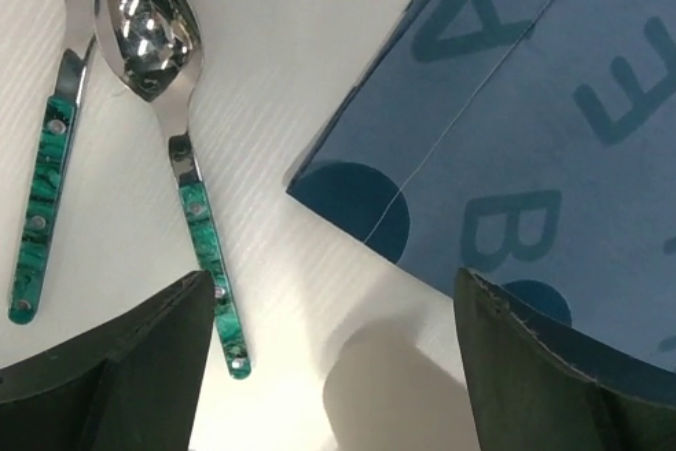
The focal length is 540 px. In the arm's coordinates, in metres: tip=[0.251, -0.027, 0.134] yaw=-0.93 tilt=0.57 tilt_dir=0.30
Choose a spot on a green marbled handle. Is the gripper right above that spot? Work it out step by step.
Green marbled handle: at (61, 116)
Where the gripper would land: (283, 171)
Error right in the picture ≈ -0.095 m
Error up in the picture ≈ 0.032 m
Picture right, in the arm's axes = (cos(yaw), sin(yaw)) = (cos(-0.93), sin(-0.93)) = (0.598, -0.802)
Picture up, in the arm's axes = (-sin(yaw), cos(yaw)) = (0.802, 0.598)
Move = error right × picture right + error up × picture up = -0.095 × (0.598, -0.802) + 0.032 × (0.802, 0.598) = (-0.031, 0.095) m
New position = tip + move = (0.251, -0.027) + (-0.031, 0.095) = (0.220, 0.068) m
Distance to move = √((-0.031)² + 0.095²) = 0.100 m
Lined up (within 0.02 m)? 0.100 ≥ 0.02, so no
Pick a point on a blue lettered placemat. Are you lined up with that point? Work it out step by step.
Blue lettered placemat: at (548, 128)
Where the gripper would land: (283, 171)
Error right in the picture ≈ 0.136 m
Error up in the picture ≈ 0.016 m
Picture right, in the arm's axes = (cos(yaw), sin(yaw)) = (cos(-0.93), sin(-0.93)) = (0.598, -0.802)
Picture up, in the arm's axes = (-sin(yaw), cos(yaw)) = (0.802, 0.598)
Move = error right × picture right + error up × picture up = 0.136 × (0.598, -0.802) + 0.016 × (0.802, 0.598) = (0.094, -0.100) m
New position = tip + move = (0.251, -0.027) + (0.094, -0.100) = (0.345, -0.127) m
Distance to move = √(0.094² + (-0.100)²) = 0.137 m
Lined up (within 0.02 m)? 0.137 ≥ 0.02, so no
